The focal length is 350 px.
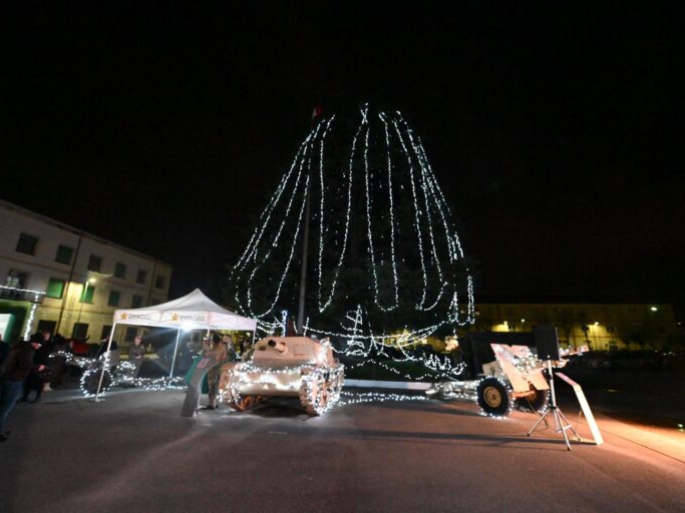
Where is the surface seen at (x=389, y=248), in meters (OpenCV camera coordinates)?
(2.64, -0.42, 19.87)

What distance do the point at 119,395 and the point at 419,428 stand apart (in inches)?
341

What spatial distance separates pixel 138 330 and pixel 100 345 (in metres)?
23.1

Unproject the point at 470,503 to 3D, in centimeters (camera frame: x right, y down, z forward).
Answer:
(136, 262, 377)

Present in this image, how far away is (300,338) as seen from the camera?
944 centimetres

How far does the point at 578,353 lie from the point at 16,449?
1059 cm

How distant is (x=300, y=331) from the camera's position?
42.1ft

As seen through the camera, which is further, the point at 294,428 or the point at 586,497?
the point at 294,428

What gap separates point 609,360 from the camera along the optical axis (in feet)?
111

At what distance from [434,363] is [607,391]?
7959 millimetres

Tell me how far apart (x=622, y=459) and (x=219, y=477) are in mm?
6004

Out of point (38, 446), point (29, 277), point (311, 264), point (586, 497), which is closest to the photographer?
point (586, 497)

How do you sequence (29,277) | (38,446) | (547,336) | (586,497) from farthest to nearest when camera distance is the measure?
1. (29,277)
2. (547,336)
3. (38,446)
4. (586,497)

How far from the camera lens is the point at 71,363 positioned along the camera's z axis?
12.6m

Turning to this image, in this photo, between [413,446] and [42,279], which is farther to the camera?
[42,279]

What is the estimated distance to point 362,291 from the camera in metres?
17.2

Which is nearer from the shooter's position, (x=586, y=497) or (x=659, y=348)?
(x=586, y=497)

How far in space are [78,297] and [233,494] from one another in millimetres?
30491

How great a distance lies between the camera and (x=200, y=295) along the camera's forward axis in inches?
443

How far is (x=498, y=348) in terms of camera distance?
909 centimetres

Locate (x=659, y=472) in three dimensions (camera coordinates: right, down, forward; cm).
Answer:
(441, 301, 497)

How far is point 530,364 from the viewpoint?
29.9ft

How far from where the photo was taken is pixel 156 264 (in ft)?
116
